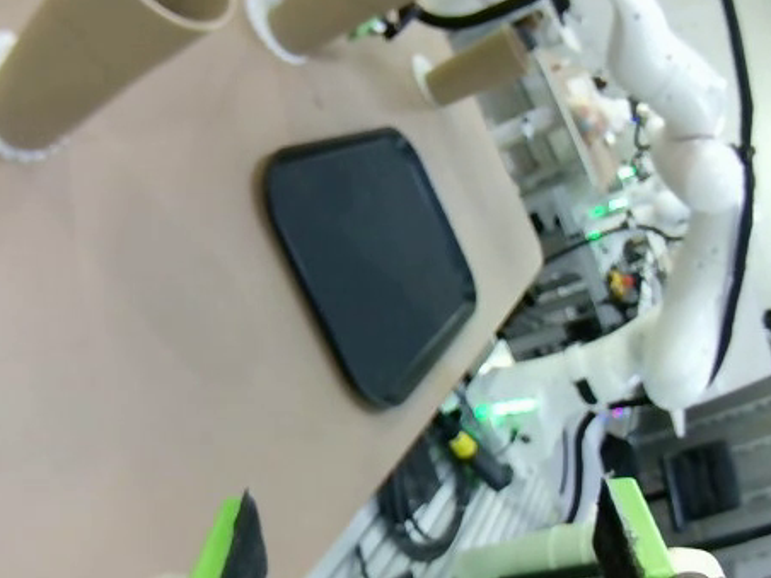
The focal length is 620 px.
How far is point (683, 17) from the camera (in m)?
4.085
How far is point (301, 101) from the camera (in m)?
0.634
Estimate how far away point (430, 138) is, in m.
0.897
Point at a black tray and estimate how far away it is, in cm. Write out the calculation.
Position in the image: (355, 213)
Opposite edges: (323, 143), (428, 368)
Apparent size = √((428 − 323)² + (368 − 143)²) = 248 px
Physical size ≈ 26.4 cm
Distance = focal length × physical size / apparent size = 620 × 26.4 / 248 = 66.0 cm
